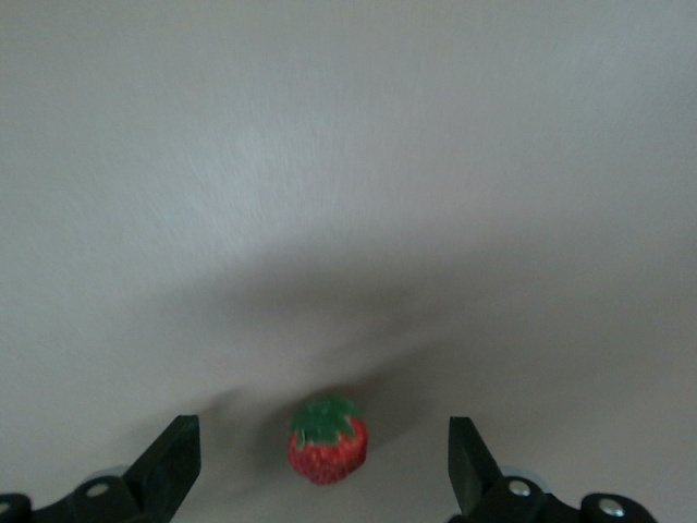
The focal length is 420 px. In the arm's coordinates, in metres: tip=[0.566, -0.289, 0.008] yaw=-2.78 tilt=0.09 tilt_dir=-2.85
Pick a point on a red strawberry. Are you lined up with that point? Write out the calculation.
Red strawberry: at (328, 441)
Spot straight below the gripper: (325, 425)
Offset right in the image ~ 0.000 m
Offset up in the image ~ -0.004 m
Image right, in the arm's axes = (cos(yaw), sin(yaw)) = (cos(-2.78), sin(-2.78)) = (-0.935, -0.354)
Image up, in the arm's axes = (-sin(yaw), cos(yaw)) = (0.354, -0.935)
Move = offset right * image right + offset up * image up = 0.000 * (-0.935, -0.354) + (-0.004) * (0.354, -0.935) = (-0.001, 0.004) m
Target = tip + move = (0.566, -0.289) + (-0.001, 0.004) = (0.565, -0.285) m
Distance to move = sqrt((-0.001)**2 + 0.004**2) = 0.004 m
Lined up (within 0.02 m)? 0.004 < 0.02, so yes
